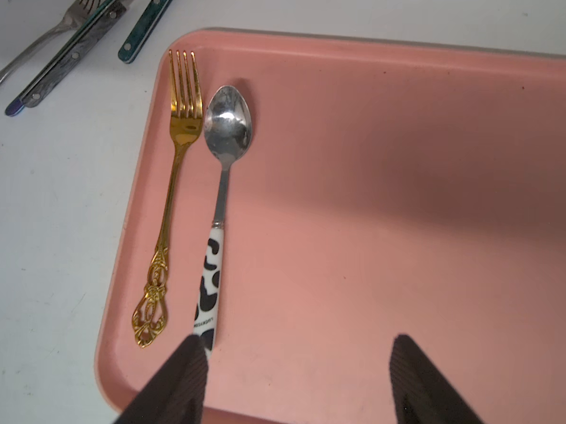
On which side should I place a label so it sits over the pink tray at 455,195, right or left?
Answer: Right
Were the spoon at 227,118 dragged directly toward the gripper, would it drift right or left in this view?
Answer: Right
